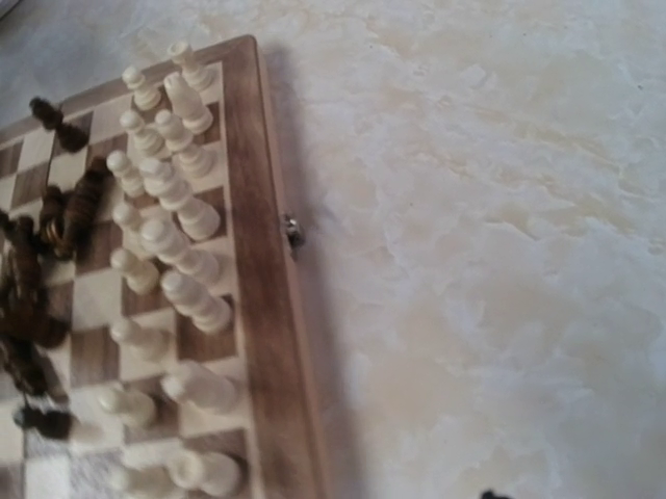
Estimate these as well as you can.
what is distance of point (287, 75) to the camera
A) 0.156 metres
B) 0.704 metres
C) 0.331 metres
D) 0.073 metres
C
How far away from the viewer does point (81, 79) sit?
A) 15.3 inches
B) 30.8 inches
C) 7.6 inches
A
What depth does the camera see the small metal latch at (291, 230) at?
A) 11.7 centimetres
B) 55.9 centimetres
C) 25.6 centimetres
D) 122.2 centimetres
C
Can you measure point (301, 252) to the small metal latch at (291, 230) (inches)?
0.7 inches
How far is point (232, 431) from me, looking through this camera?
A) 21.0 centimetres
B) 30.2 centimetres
A
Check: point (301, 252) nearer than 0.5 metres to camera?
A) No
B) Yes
B
